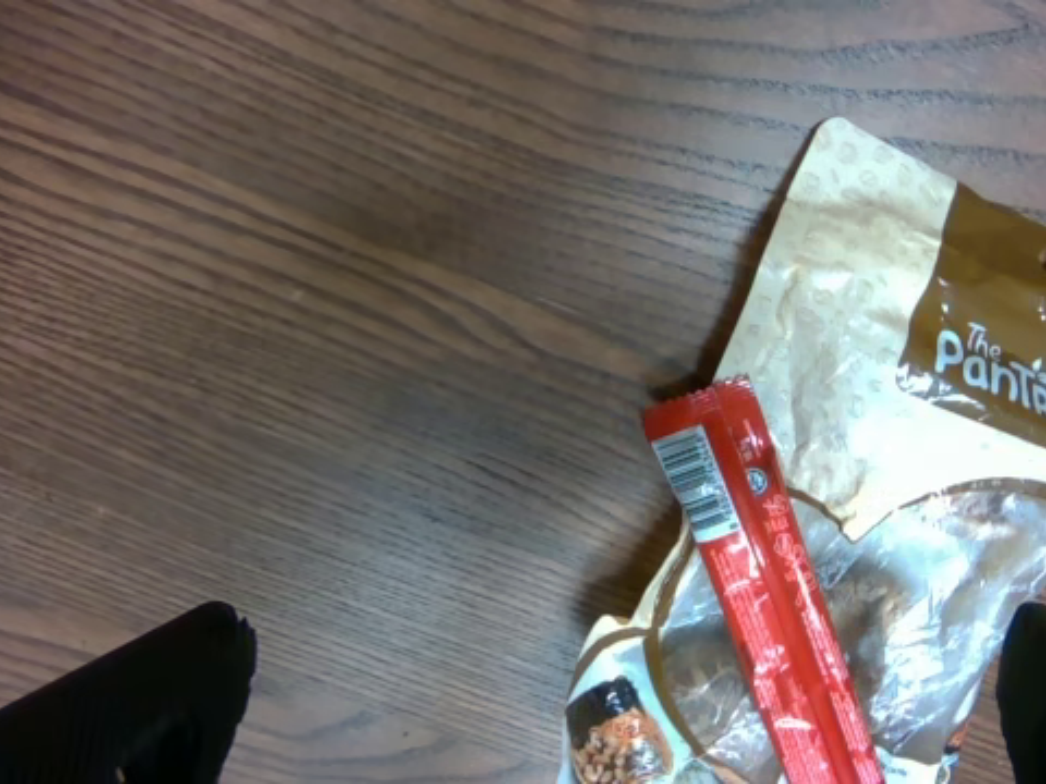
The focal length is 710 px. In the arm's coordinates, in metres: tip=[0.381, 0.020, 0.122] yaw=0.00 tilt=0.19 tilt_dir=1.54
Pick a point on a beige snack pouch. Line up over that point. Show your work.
Beige snack pouch: at (999, 382)
Spot straight below the gripper: (608, 395)
Offset right in the picture ≈ 0.107 m
Offset up in the picture ≈ 0.012 m
Picture right, in the arm's axes = (cos(yaw), sin(yaw)) = (cos(0.00), sin(0.00)) = (1.000, 0.000)
Picture up, in the arm's axes = (-sin(yaw), cos(yaw)) = (0.000, 1.000)
Move = offset right × picture right + offset up × picture up = 0.107 × (1.000, 0.000) + 0.012 × (0.000, 1.000) = (0.107, 0.012) m
Goal = tip + move = (0.381, 0.020) + (0.107, 0.012) = (0.488, 0.032) m
Distance to move = √(0.107² + 0.012²) = 0.108 m
Lined up already (within 0.02 m)? 0.108 ≥ 0.02, so no
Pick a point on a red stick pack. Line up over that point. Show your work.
Red stick pack: at (709, 436)
Spot straight below the gripper: (608, 395)
Offset right in the picture ≈ 0.029 m
Offset up in the picture ≈ -0.007 m
Picture right, in the arm's axes = (cos(yaw), sin(yaw)) = (cos(0.00), sin(0.00)) = (1.000, 0.000)
Picture up, in the arm's axes = (-sin(yaw), cos(yaw)) = (0.000, 1.000)
Move = offset right × picture right + offset up × picture up = 0.029 × (1.000, 0.000) + (-0.007) × (0.000, 1.000) = (0.029, -0.007) m
Goal = tip + move = (0.381, 0.020) + (0.029, -0.007) = (0.410, 0.013) m
Distance to move = √(0.029² + (-0.007)²) = 0.030 m
Lined up already (within 0.02 m)? 0.030 ≥ 0.02, so no
